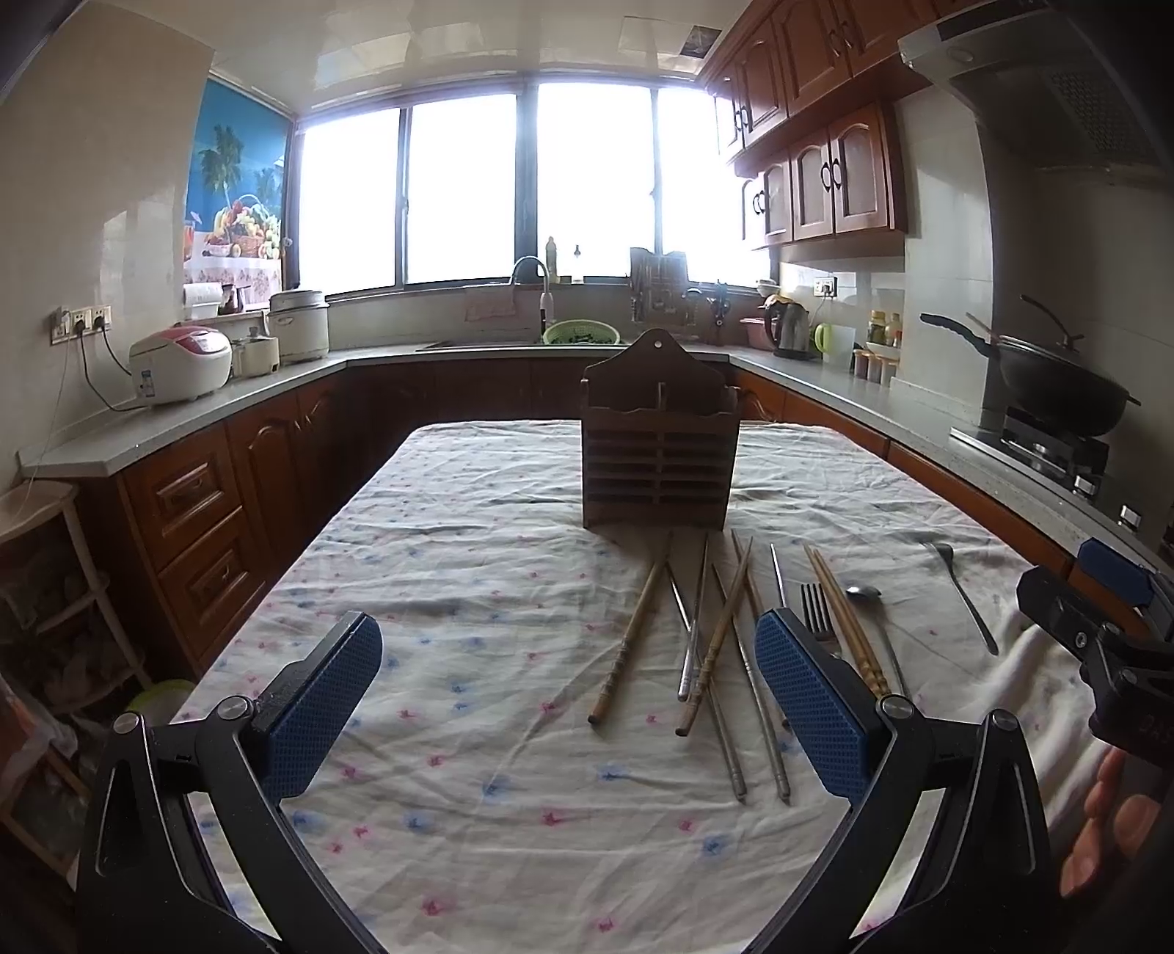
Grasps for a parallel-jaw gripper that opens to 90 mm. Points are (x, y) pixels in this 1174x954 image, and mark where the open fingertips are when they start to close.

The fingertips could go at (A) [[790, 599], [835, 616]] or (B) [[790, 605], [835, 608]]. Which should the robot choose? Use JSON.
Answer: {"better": "B", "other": "slips"}

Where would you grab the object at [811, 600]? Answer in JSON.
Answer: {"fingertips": [[788, 607], [834, 604]]}

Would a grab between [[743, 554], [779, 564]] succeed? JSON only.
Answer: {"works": false, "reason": "off_balance"}

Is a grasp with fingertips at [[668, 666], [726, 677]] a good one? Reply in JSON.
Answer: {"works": true}

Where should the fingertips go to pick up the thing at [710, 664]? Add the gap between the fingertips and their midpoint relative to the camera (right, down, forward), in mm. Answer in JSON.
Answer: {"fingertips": [[704, 618], [743, 628]], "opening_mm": 30, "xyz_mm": [112, 100, 294]}

